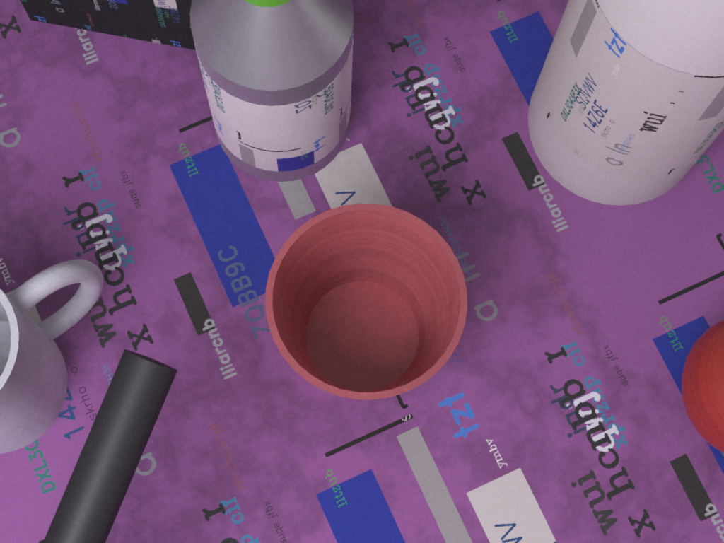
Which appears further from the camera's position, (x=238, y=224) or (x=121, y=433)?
(x=238, y=224)

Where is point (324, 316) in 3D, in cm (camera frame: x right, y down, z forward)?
(-1.8, 2.1, 59.1)

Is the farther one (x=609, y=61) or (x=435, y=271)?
(x=435, y=271)

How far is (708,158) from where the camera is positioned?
0.62 m

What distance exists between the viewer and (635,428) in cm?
58.4

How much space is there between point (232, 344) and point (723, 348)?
226 millimetres

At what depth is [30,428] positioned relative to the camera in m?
0.56

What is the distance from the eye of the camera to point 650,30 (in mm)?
448

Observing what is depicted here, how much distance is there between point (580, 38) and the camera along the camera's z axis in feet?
1.65

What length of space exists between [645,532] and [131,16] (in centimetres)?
34.8

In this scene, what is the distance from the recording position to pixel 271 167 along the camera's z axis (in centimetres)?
59.4

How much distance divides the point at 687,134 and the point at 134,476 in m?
0.29

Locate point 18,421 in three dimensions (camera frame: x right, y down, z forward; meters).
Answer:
(-0.148, 0.065, 0.533)

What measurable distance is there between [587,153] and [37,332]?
10.20 inches

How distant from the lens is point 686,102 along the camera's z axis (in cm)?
48.9

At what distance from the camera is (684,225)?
61.1cm

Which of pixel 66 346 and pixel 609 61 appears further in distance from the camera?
pixel 66 346

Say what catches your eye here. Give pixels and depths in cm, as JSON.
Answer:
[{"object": "mug", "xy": [37, 351], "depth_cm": 52.5}]
